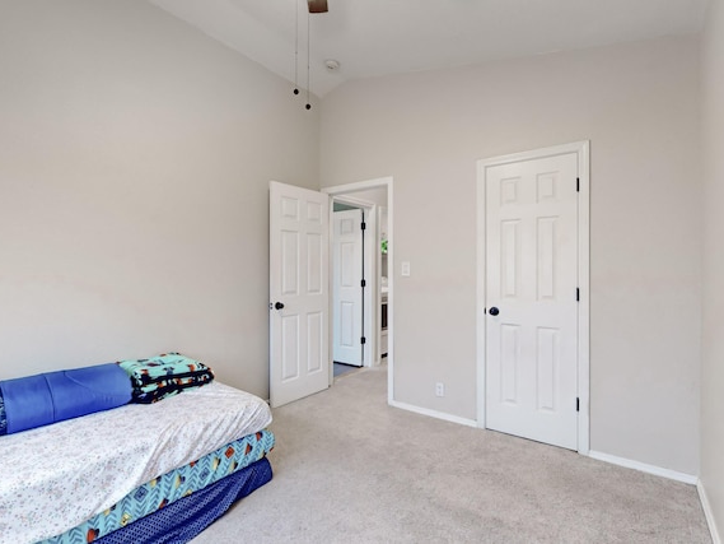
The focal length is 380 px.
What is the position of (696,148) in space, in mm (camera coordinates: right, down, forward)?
(1880, -695, 2230)

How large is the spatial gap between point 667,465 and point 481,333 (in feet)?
4.16

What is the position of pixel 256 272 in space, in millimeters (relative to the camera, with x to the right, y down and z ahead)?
(-905, 0, 3243)

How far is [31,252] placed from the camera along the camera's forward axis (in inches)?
78.6

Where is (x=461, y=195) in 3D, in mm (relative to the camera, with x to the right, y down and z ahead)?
(767, -594, 3012)

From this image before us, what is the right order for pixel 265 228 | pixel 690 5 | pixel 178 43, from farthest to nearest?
pixel 265 228 → pixel 178 43 → pixel 690 5

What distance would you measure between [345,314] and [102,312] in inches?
117

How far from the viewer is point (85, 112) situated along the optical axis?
7.24 ft

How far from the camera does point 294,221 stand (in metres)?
3.42

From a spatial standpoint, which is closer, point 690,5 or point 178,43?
point 690,5

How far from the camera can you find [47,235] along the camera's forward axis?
2.05 m

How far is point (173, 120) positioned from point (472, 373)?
2873mm

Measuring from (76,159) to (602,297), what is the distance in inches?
130

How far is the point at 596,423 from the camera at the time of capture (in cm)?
252

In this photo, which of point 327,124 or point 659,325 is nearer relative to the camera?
point 659,325

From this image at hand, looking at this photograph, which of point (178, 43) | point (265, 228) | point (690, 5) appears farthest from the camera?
point (265, 228)

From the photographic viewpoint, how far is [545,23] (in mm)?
2407

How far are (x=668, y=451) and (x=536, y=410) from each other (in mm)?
716

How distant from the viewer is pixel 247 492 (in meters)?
2.02

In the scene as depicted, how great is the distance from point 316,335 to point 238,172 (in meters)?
1.63

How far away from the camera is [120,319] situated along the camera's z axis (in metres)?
2.36

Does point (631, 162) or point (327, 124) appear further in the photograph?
point (327, 124)

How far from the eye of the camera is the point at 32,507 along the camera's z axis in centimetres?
131
